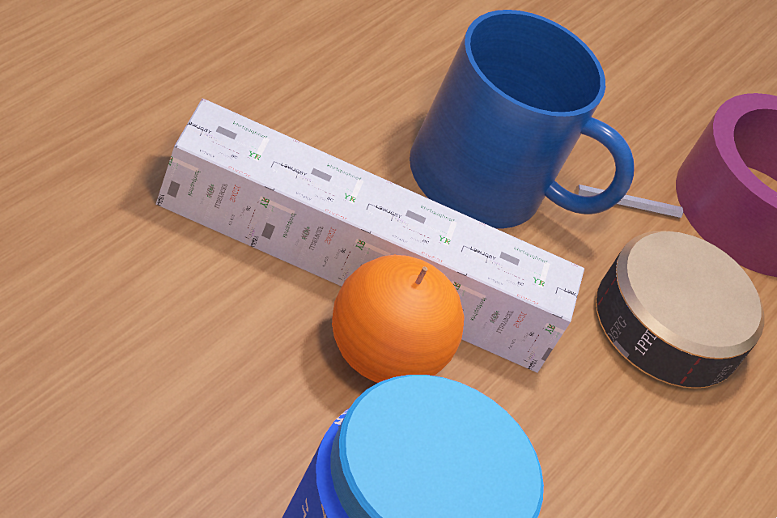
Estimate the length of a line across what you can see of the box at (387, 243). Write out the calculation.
Real size ≈ 21.0 cm
Opposite edges: (173, 148), (568, 324)
Size in pixels = √((568 - 173)² + (324 - 148)²) = 432 px
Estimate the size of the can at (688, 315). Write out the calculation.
Real size ≈ 8.3 cm
Opposite edges: (613, 263), (746, 355)
Size in pixels = √((746 - 613)² + (355 - 263)²) = 162 px
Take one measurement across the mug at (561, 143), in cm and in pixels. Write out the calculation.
Real size ≈ 11.2 cm
Opposite edges: (440, 86), (632, 177)
Size in pixels = √((632 - 440)² + (177 - 86)²) = 212 px
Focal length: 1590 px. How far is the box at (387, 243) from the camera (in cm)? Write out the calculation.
Depth = focal length · real size / size in pixels = 1590 · 21.0 / 432 = 77.3 cm
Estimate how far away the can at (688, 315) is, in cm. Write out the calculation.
Depth = focal length · real size / size in pixels = 1590 · 8.3 / 162 = 81.5 cm
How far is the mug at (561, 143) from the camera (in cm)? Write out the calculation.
Depth = focal length · real size / size in pixels = 1590 · 11.2 / 212 = 84.0 cm
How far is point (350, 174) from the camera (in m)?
0.789
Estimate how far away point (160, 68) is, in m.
0.860
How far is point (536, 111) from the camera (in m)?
0.797
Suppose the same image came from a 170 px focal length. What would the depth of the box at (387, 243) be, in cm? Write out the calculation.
Depth = focal length · real size / size in pixels = 170 · 21.0 / 432 = 8.3 cm
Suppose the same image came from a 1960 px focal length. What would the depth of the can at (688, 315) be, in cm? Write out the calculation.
Depth = focal length · real size / size in pixels = 1960 · 8.3 / 162 = 100.4 cm
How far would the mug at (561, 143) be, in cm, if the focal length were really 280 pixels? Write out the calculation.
Depth = focal length · real size / size in pixels = 280 · 11.2 / 212 = 14.8 cm
